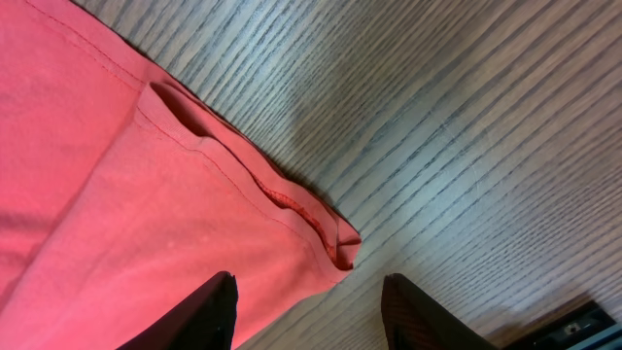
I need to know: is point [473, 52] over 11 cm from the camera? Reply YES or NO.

YES

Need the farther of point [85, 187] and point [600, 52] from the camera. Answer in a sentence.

Between point [600, 52] and point [85, 187], the one that lies farther from the camera is point [85, 187].

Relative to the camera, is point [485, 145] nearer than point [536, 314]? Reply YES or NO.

YES

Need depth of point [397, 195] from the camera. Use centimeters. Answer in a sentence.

Point [397, 195] has a depth from the camera of 19.2 cm.

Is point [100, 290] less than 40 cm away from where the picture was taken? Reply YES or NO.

YES

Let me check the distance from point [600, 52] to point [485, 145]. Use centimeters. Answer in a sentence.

The estimated distance from point [485, 145] to point [600, 52] is 6.7 cm.

